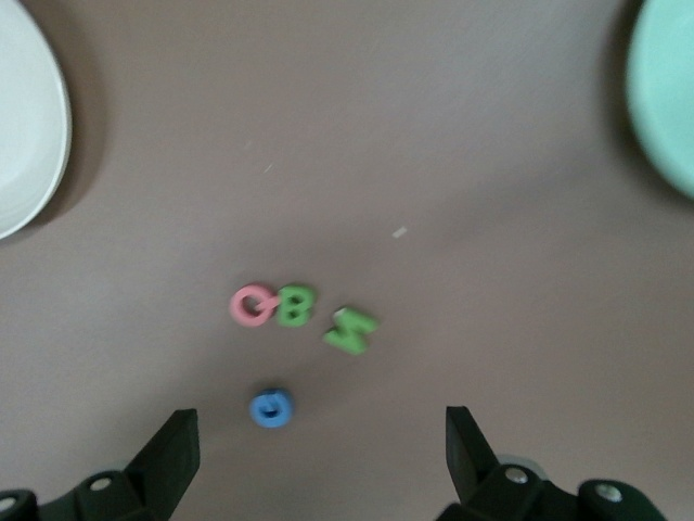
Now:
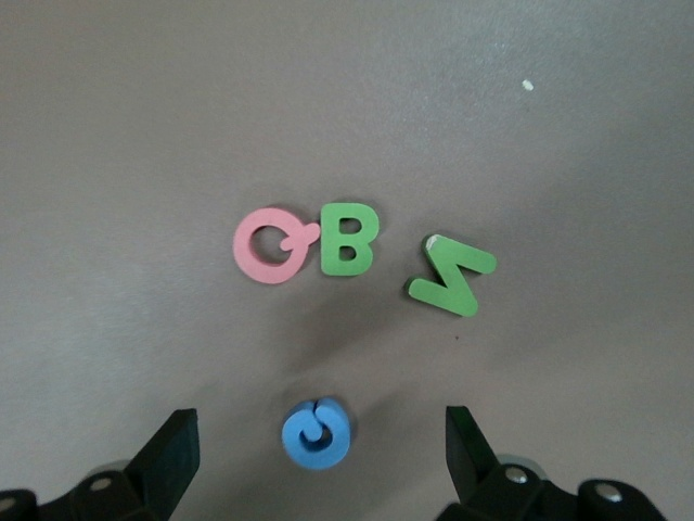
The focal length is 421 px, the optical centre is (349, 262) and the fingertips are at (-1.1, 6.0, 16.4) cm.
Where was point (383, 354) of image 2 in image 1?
[310, 369]
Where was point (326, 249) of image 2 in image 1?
[281, 311]
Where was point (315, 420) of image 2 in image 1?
[272, 400]
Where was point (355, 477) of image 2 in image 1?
[293, 433]
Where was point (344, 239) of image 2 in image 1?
[292, 307]
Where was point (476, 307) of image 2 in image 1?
[362, 349]
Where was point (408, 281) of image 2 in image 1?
[326, 332]
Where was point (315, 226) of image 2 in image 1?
[276, 298]
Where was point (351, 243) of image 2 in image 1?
[296, 309]
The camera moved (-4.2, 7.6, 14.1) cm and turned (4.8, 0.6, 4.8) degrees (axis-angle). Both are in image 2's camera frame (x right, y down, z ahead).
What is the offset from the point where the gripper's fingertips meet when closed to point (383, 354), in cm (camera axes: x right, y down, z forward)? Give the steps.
In image 1: (310, 369)
Lens distortion: small
With the camera's turn undone = (310, 369) rotated by (-4.8, -0.6, -4.8) degrees = (315, 411)
Shift in x = 315 − 383 = -68 px
Pixels from centre = 315 − 349 = -34 px
Depth = (focal length × move right − pixels from centre × move ahead) / shift = (421 × (-4.2) − (-34) × 14.1) / (-68) = (-1768.2 − (-479.4)) / (-68) = -1288.8 / (-68) = 19.0 cm
Right of the camera = (x − centre x) × depth / focal length = (383 − 349) × 19.0 / 421 = 1.5 cm
Down from the camera = (y − centre y) × depth / focal length = (354 − 262) × 19.0 / 421 = 4.2 cm
Offset = (right, down, depth) − fingertips = (1.5, 4.2, 19.0) − (-1.1, 6.0, 16.4) = (2.6, -1.8, 2.6) cm
Would closing now pinch that exact spot? no
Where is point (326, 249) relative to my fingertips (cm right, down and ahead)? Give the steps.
In image 1: (281, 311)
Lens distortion: small
With the camera's turn undone = (281, 311) rotated by (-4.8, -0.6, -4.8) degrees = (281, 353)
Shift in y = 353 − 249 = 104 px
Pixels from centre = 353 − 262 = 91 px
Depth = (focal length × move down − pixels from centre × move ahead) / shift = (421 × 7.6 − 91 × 14.1) / 104 = (3199.6 − 1283.1) / 104 = 1916.5 / 104 = 18.4 cm
Right of the camera = (x − centre x) × depth / focal length = (326 − 349) × 18.4 / 421 = -1.0 cm
Down from the camera = (y − centre y) × depth / focal length = (249 − 262) × 18.4 / 421 = -0.6 cm
Offset = (right, down, depth) − fingertips = (-1.0, -0.6, 18.4) − (-1.1, 6.0, 16.4) = (0.1, -6.6, 2.0) cm
Would closing now pinch that exact spot? no
